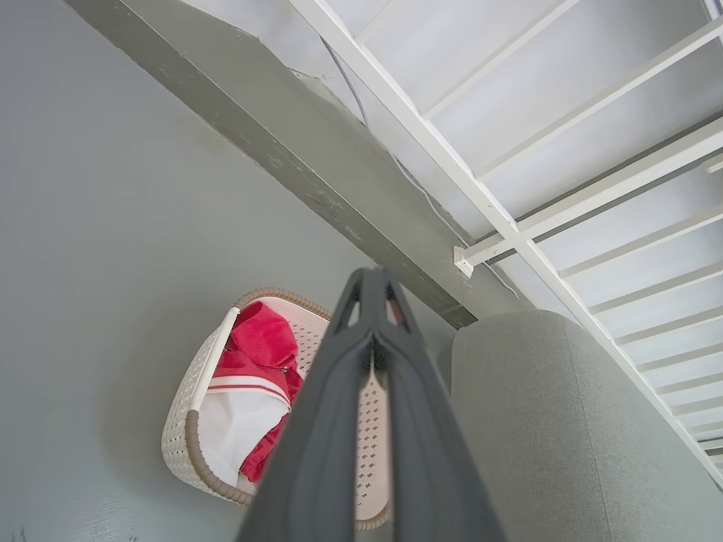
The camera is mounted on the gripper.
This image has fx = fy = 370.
Question: Does the basket at x=179, y=440 sit beyond the 22 cm mark from the camera? Yes or no?
Answer: yes

Question: Camera-to-spot at x=437, y=333 range, in centimeters? Leave out the unit.
Answer: 90.4

Question: Report the depth difference of the spot at x=660, y=289 with respect to the spot at x=118, y=94. In centimeters, please. Leave out the unit.
Answer: 42.0

Question: Compute the depth of the spot at x=703, y=318 in camera coordinates. In centimeters, please. Leave out the unit.
Answer: 102.7

